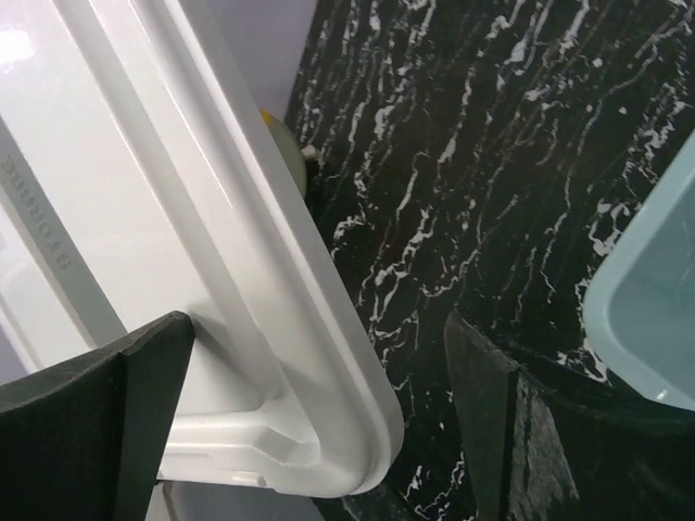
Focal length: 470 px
[INFO] the surface at (320, 148) camera range: 0.684 m.
[INFO] the surface at (444, 88) / the surface at (441, 369) distance: 0.294 m.
[INFO] depth reading for the surface at (273, 201): 0.123 m.
